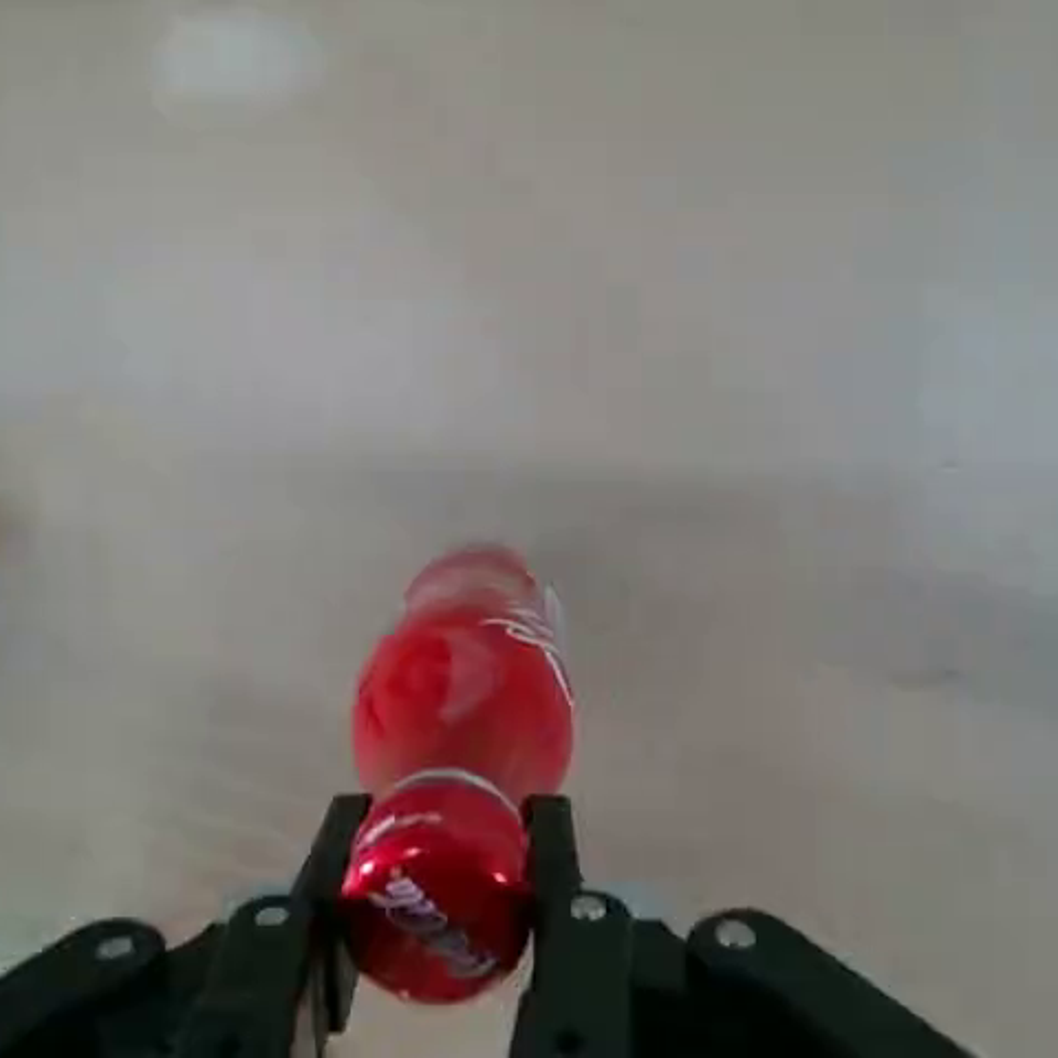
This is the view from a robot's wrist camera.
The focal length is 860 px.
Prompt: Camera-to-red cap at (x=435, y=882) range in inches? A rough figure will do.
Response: roughly 5 inches

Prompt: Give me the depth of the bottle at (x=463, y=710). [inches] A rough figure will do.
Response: roughly 7 inches

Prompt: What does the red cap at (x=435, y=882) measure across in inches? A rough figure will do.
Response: roughly 1 inch

